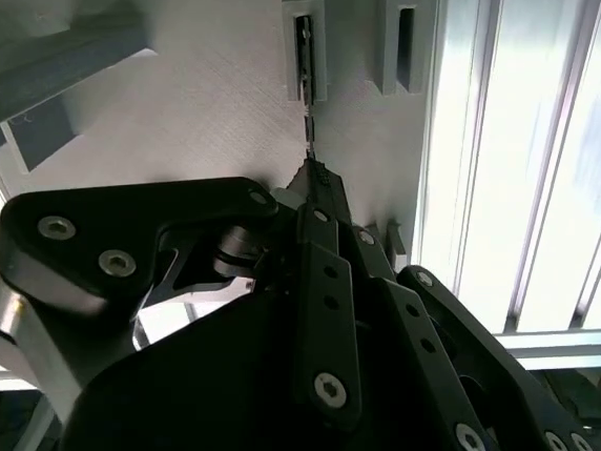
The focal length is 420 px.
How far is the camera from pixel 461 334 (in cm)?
11.0

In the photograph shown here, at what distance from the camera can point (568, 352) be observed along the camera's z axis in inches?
10.84

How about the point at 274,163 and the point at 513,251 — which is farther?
the point at 513,251

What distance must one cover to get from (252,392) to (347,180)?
0.478ft

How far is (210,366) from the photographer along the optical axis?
69 mm

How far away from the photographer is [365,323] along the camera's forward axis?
102 mm

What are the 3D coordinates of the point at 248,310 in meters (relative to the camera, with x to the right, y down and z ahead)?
(-0.010, 0.017, 0.084)

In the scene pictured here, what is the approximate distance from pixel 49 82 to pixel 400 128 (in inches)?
5.46

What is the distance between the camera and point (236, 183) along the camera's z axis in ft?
0.390

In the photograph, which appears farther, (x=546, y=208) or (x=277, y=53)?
(x=546, y=208)

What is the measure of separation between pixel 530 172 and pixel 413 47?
0.100 metres

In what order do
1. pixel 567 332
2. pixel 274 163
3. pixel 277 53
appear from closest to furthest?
pixel 277 53 < pixel 274 163 < pixel 567 332

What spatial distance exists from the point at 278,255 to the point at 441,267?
0.153 metres

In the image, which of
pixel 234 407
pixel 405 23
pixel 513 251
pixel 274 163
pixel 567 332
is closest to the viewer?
pixel 234 407

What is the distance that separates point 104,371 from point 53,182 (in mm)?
175

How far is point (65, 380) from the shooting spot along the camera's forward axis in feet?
0.222

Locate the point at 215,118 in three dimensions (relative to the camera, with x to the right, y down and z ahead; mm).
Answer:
(-38, -48, 185)

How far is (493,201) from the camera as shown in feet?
0.703

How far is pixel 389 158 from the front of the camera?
0.196m

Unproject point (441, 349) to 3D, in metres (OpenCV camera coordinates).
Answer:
(0.030, 0.026, 0.090)

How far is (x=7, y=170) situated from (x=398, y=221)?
0.645 ft

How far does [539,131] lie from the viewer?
0.194 meters

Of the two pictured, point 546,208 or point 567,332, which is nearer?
point 546,208
